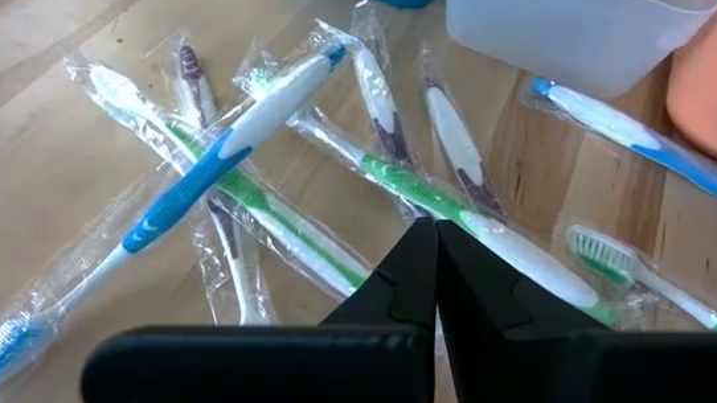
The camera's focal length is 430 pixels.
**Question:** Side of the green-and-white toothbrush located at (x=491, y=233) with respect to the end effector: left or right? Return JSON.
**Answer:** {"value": "right"}

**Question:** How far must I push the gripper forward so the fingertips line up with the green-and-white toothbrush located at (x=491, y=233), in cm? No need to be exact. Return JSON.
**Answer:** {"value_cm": 6}

